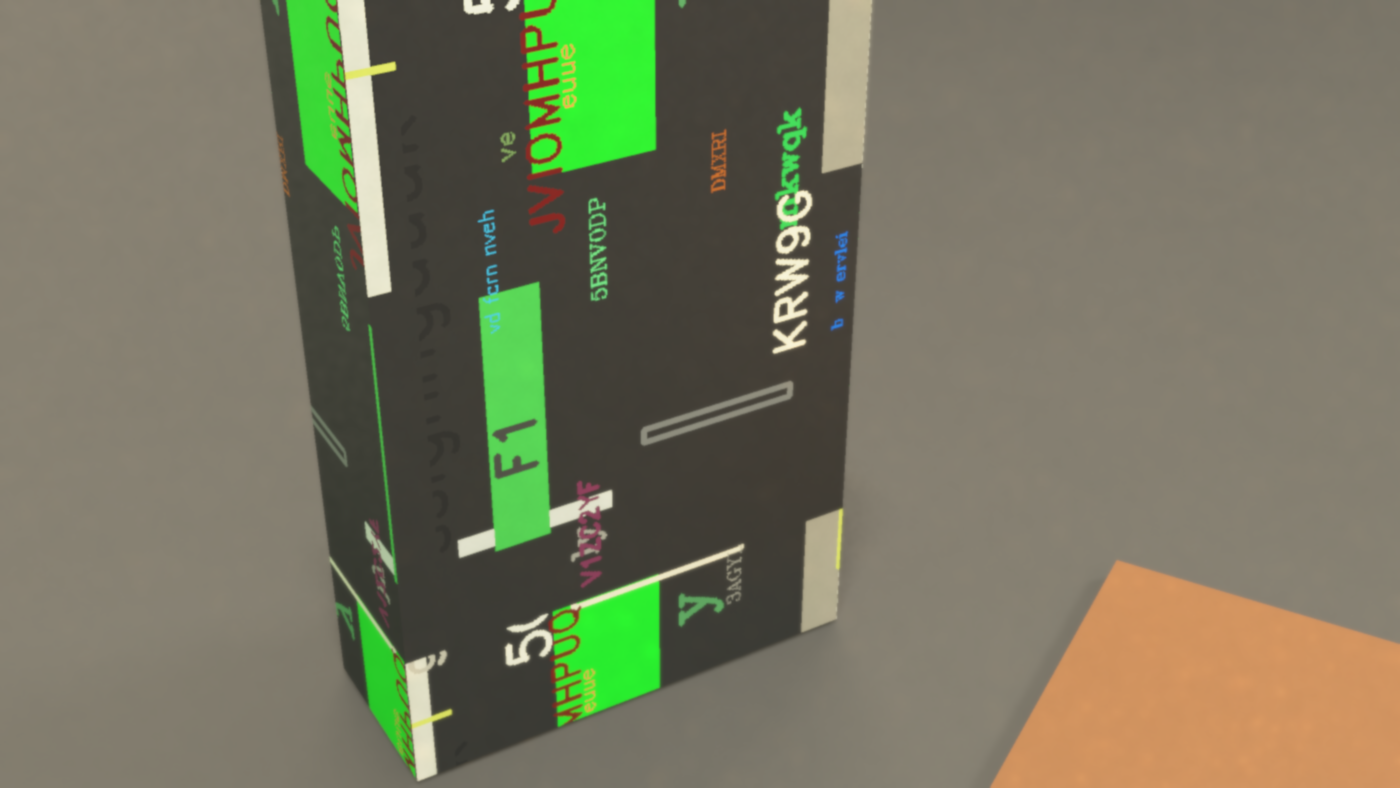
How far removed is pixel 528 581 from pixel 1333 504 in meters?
0.196

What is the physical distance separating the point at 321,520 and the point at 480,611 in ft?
0.309

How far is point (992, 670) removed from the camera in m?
0.374

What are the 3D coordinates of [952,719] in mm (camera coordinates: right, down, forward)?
(49, 63, 362)

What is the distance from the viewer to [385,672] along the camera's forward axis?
0.344 m

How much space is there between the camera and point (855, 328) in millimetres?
489

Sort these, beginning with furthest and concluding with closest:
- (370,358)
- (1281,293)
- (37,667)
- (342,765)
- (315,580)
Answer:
(1281,293)
(315,580)
(37,667)
(342,765)
(370,358)

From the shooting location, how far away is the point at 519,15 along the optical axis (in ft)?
0.922

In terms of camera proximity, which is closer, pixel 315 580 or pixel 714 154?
pixel 714 154

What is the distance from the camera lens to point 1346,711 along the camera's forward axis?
358 millimetres

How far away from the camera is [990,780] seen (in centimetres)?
34.8

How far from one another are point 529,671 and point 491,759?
0.064 feet

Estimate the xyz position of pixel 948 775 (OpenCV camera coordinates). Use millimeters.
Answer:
(47, 71, 349)

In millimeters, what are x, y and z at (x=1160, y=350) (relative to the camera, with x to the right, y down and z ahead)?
(119, -11, 480)

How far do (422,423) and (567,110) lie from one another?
0.057m

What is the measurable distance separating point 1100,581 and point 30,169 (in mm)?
353

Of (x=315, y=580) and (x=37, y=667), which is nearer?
(x=37, y=667)

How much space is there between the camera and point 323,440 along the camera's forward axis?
338mm

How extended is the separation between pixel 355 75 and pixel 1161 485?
0.762 ft

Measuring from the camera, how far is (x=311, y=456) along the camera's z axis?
1.434 ft

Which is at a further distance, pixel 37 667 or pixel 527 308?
pixel 37 667

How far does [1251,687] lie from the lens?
0.364 meters

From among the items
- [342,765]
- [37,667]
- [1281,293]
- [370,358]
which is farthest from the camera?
[1281,293]
